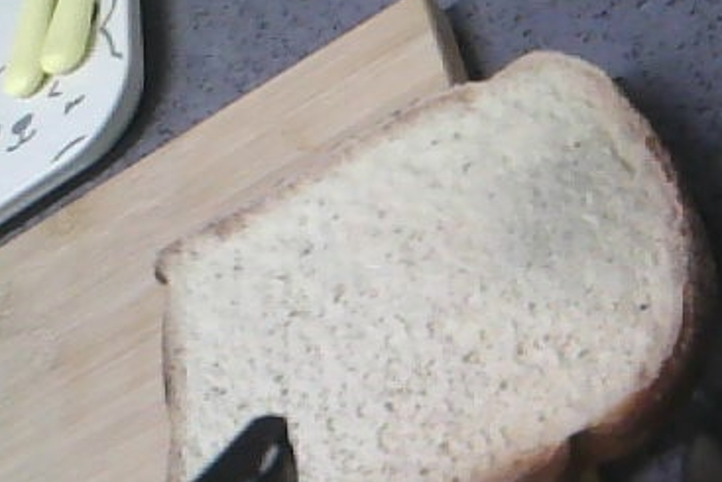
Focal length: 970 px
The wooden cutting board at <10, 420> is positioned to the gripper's left.
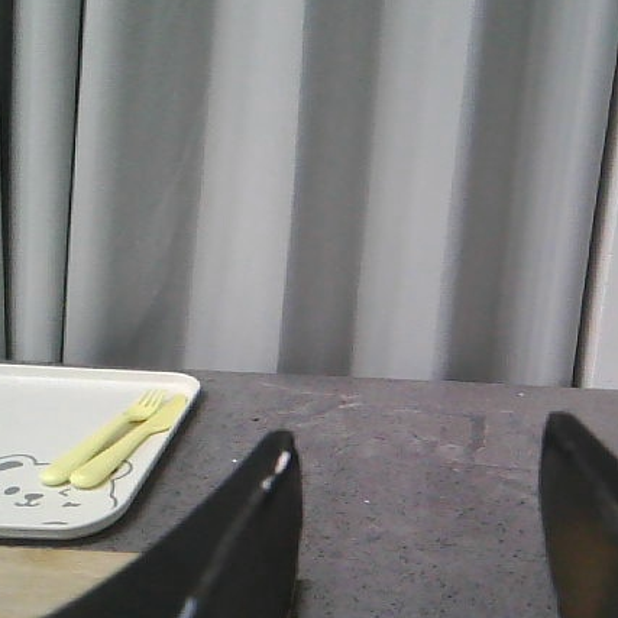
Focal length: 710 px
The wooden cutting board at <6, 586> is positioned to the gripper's left.
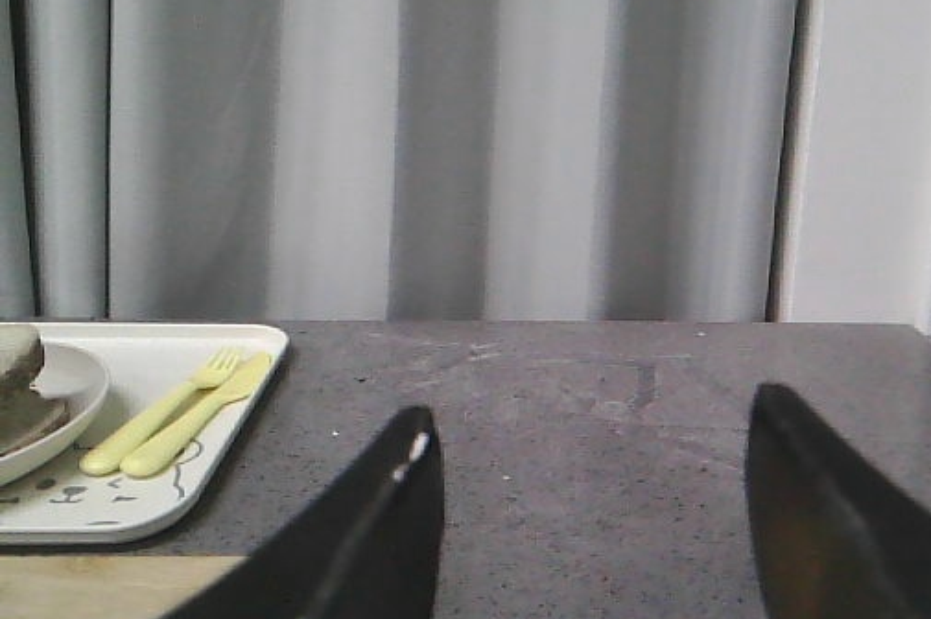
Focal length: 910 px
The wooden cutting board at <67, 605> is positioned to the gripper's left.
